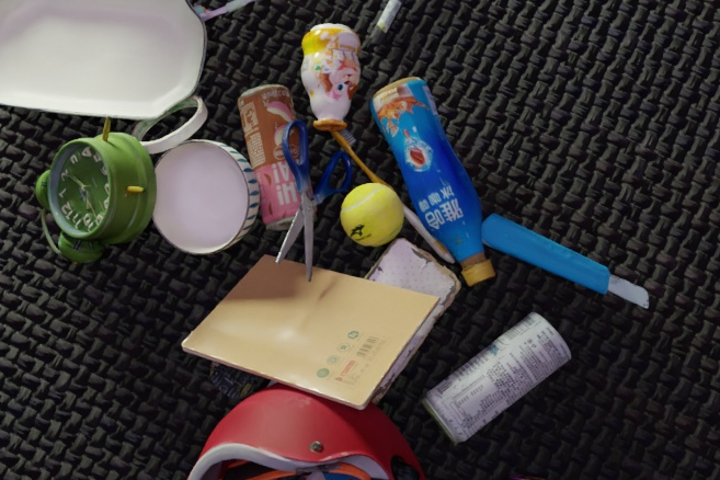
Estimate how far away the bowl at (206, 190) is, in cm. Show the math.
Opposite edges: (206, 139), (206, 254)
Actual size ≈ 11.9 cm
Apparent size = 254 - 139 = 115 px
Focal length ≈ 1010 px
Distance from the camera = focal length · actual size / apparent size = 1010 · 11.9 / 115 = 104.5 cm
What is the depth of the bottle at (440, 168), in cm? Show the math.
Opposite edges: (391, 83), (482, 281)
Actual size ≈ 22.3 cm
Apparent size = √((482 - 391)² + (281 - 83)²) = 218 px
Distance from the camera = focal length · actual size / apparent size = 1010 · 22.3 / 218 = 103.3 cm
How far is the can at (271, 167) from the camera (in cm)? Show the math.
Opposite edges: (255, 86), (284, 230)
Actual size ≈ 15.3 cm
Apparent size = √((284 - 255)² + (230 - 86)²) = 147 px
Distance from the camera = focal length · actual size / apparent size = 1010 · 15.3 / 147 = 105.1 cm
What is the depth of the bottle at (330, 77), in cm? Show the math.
Opposite edges: (330, 23), (330, 131)
Actual size ≈ 11.4 cm
Apparent size = 131 - 23 = 108 px
Distance from the camera = focal length · actual size / apparent size = 1010 · 11.4 / 108 = 106.6 cm
